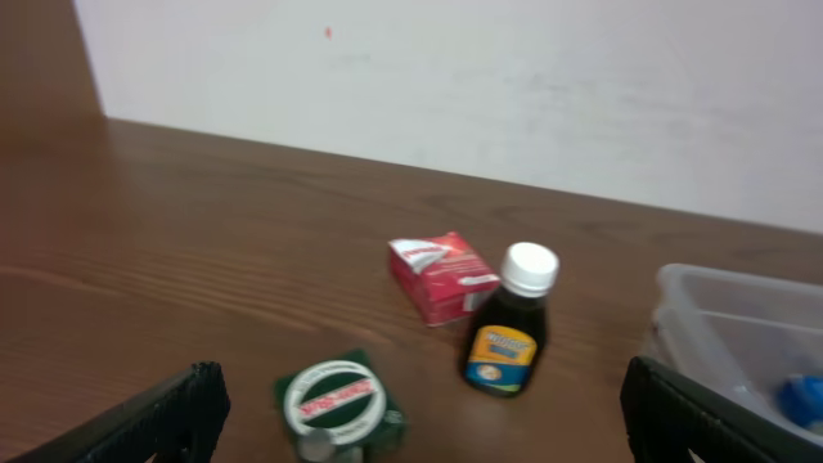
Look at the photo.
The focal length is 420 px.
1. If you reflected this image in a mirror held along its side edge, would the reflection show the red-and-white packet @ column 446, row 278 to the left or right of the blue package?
right
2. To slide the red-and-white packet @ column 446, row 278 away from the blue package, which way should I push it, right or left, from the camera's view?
left
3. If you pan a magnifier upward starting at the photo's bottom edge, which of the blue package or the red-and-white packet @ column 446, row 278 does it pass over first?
the blue package
